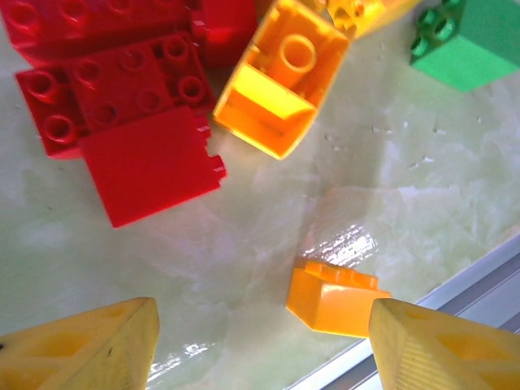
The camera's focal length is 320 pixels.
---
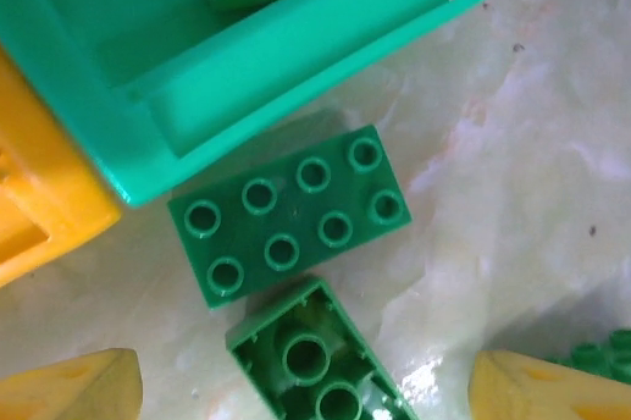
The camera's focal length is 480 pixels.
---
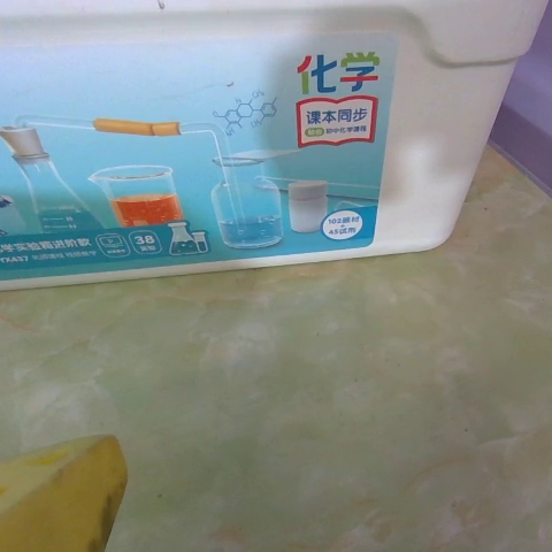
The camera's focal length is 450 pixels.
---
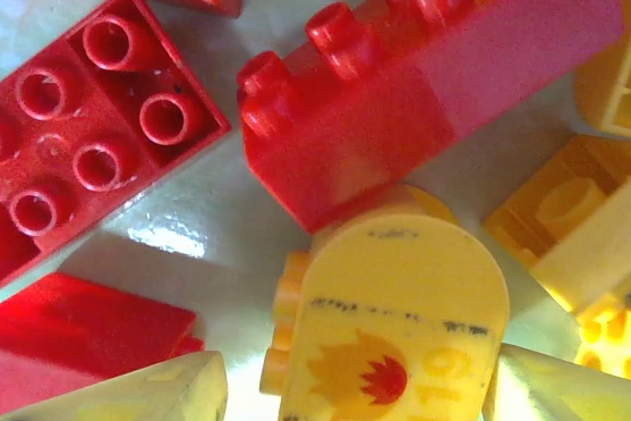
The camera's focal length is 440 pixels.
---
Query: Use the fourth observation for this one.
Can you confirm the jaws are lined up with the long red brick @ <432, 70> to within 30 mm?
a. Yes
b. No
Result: b
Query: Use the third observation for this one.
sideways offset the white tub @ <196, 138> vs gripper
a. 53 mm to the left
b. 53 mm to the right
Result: a
